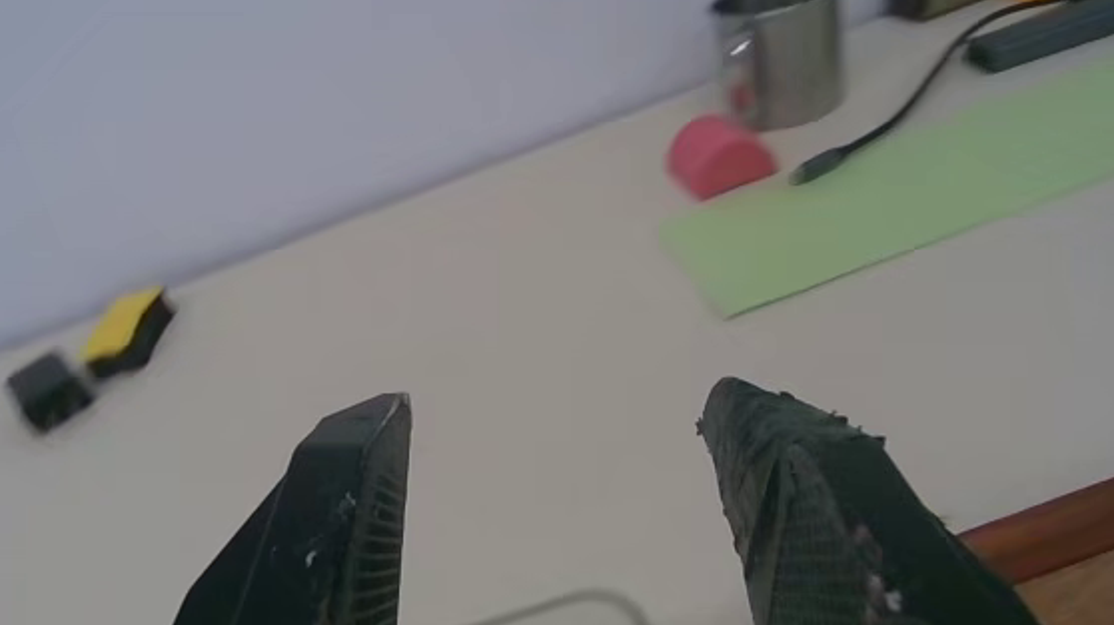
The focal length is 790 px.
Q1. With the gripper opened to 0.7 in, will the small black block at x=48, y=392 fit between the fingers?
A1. nope

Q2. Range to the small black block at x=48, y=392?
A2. 19.1 in

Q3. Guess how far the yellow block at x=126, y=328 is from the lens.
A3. 21.0 in

